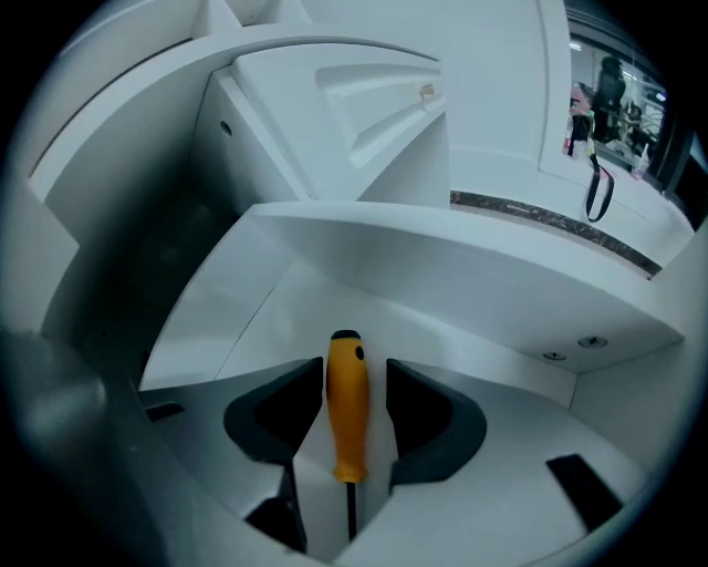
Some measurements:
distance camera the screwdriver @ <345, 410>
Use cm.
9.0 cm
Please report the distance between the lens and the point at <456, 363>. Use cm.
9.1 cm
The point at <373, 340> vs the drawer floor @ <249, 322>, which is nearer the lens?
the point at <373, 340>
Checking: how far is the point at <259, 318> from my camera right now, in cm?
17.6 cm
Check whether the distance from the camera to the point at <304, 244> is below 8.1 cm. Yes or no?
no
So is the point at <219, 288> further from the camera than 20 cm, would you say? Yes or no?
no
